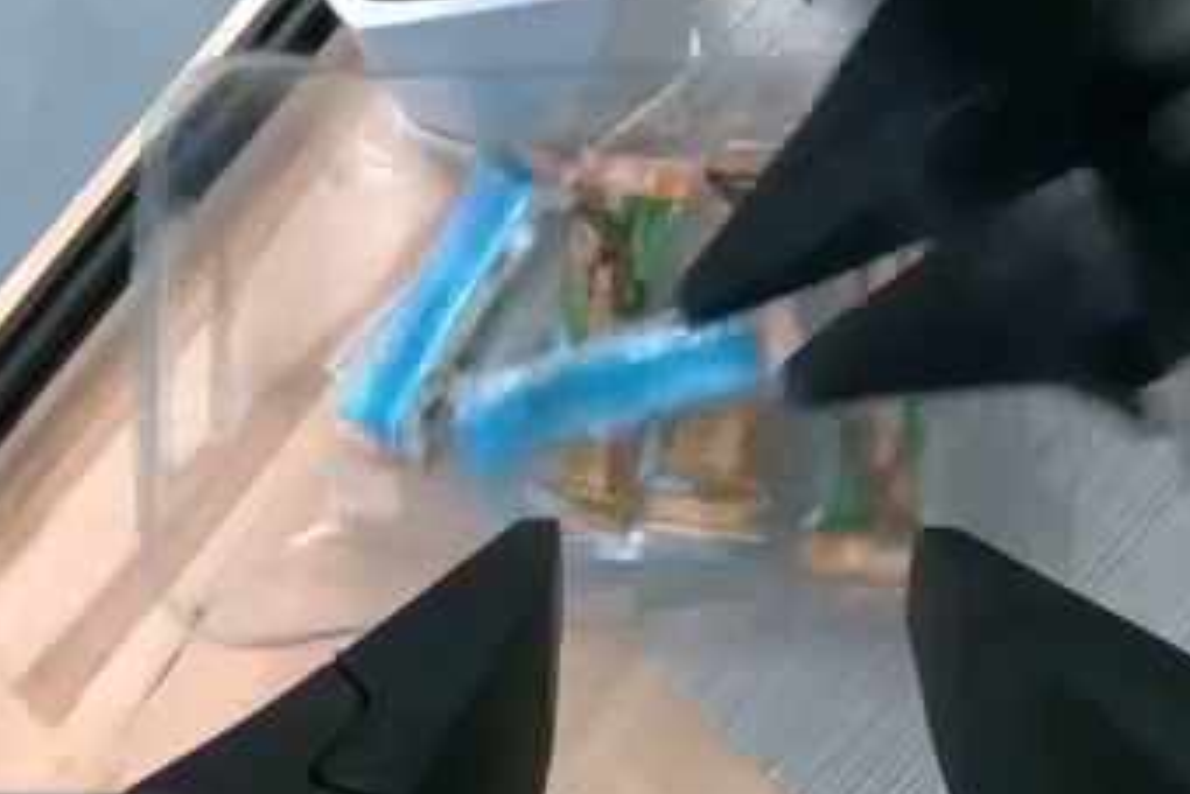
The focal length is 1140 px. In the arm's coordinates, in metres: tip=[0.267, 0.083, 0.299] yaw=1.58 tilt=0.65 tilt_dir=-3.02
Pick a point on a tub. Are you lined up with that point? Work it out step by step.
Tub: at (225, 348)
Spot straight below the gripper: (762, 697)
Offset right in the image ~ -0.213 m
Offset up in the image ~ 0.137 m
Image right, in the arm's axes = (cos(yaw), sin(yaw)) = (cos(1.58), sin(1.58)) = (-0.009, 1.000)
Image up, in the arm's axes = (-sin(yaw), cos(yaw)) = (-1.000, -0.009)
Move = offset right * image right + offset up * image up = -0.213 * (-0.009, 1.000) + 0.137 * (-1.000, -0.009) = (-0.135, -0.214) m
Target = tip + move = (0.267, 0.083) + (-0.135, -0.214) = (0.132, -0.131) m
Length of the move = sqrt((-0.135)**2 + (-0.214)**2) = 0.253 m
Lined up (within 0.02 m)? 0.253 >= 0.02, so no
